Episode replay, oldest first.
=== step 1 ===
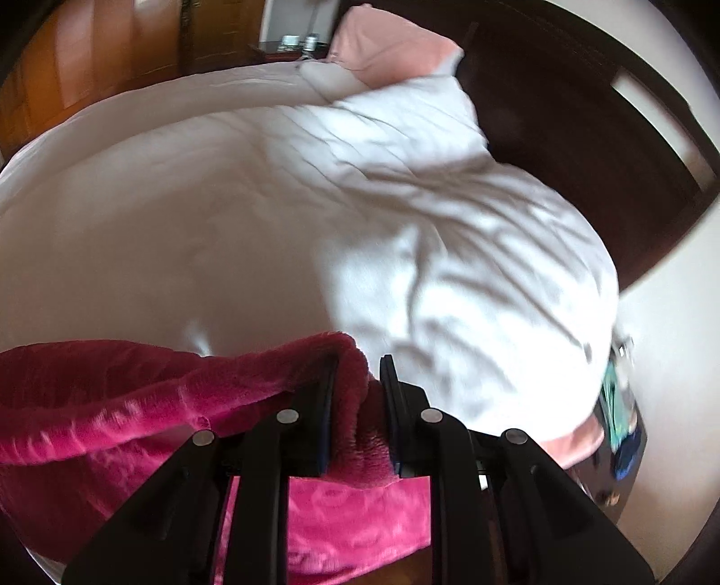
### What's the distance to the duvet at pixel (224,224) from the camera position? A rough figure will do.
297 mm

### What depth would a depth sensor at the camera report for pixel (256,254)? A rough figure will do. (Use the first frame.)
268 mm

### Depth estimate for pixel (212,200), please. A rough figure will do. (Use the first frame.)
314 mm

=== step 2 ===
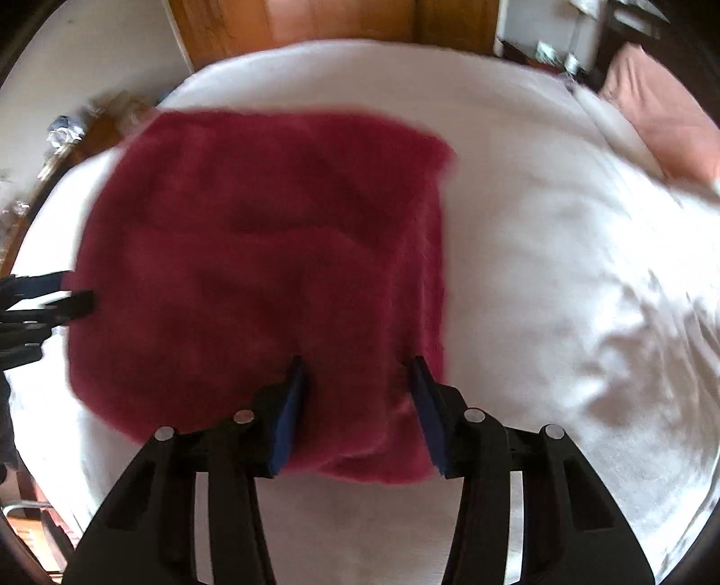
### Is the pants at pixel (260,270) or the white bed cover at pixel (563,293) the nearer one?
the pants

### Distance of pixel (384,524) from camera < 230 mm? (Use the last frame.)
yes

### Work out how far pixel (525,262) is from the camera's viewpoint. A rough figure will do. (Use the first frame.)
295 mm

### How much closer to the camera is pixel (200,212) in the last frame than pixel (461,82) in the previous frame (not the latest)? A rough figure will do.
448 mm

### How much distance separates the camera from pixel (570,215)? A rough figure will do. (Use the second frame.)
184 mm

